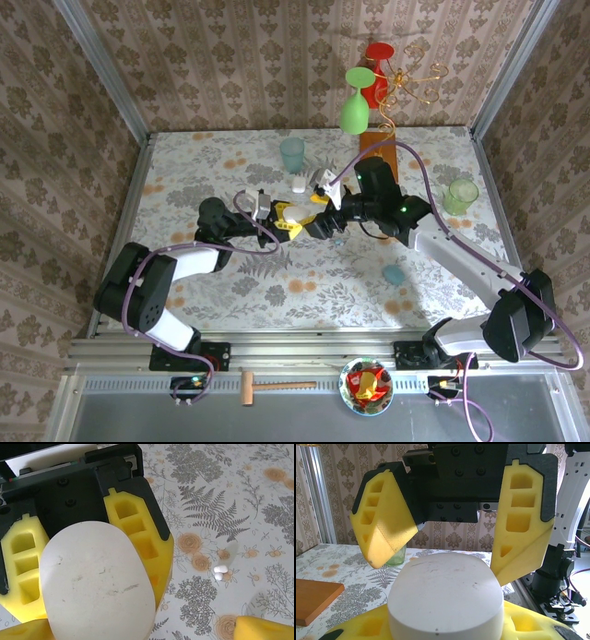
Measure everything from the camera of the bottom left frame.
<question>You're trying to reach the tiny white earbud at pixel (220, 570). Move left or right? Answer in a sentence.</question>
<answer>In this image, the tiny white earbud at pixel (220, 570) sits on the gripper's right.</answer>
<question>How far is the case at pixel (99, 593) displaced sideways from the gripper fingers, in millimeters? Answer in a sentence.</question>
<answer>Measured sideways from the fingers, the position of the case at pixel (99, 593) is 17 mm left.</answer>
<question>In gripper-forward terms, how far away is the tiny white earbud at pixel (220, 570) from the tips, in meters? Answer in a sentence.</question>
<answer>Looking down the gripper's axis, the fingertips are behind the tiny white earbud at pixel (220, 570) by 0.232 m.</answer>
